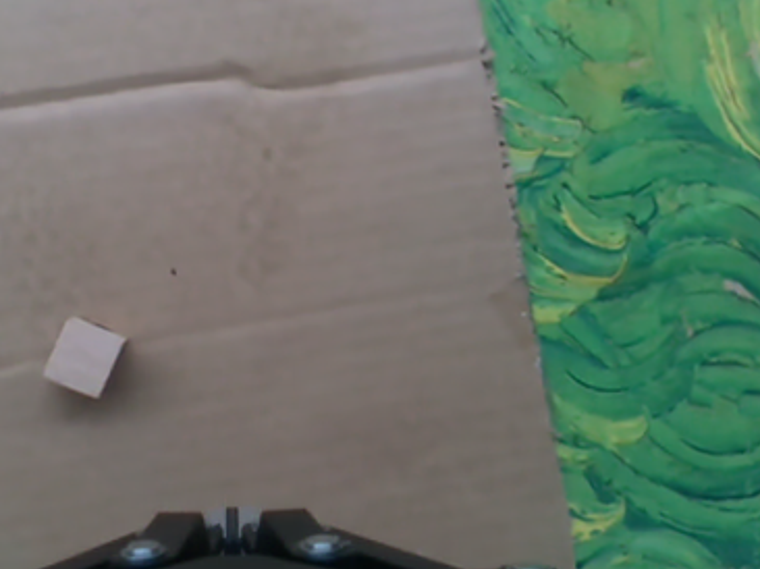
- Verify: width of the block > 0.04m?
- No
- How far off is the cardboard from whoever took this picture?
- 0.32m
